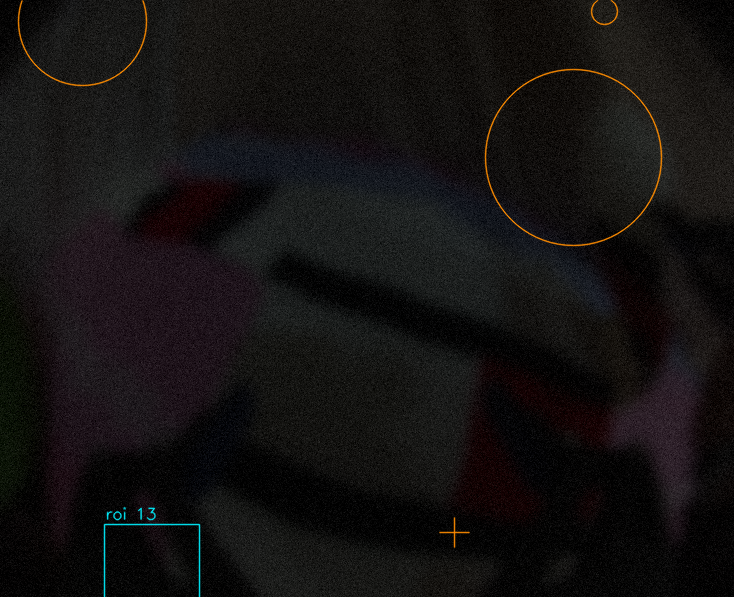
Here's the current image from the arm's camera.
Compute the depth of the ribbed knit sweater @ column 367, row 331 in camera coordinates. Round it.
26 cm

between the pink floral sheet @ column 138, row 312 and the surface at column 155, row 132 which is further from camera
the surface at column 155, row 132

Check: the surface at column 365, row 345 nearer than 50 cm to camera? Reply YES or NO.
YES

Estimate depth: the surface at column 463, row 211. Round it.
43 cm

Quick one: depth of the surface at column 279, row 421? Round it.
20 cm

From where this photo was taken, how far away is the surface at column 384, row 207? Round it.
37 cm

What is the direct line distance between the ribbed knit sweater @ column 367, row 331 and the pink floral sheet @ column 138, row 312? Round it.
24 cm

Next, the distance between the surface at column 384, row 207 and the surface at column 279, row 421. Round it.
29 cm

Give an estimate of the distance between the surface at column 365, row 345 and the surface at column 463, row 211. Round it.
30 cm

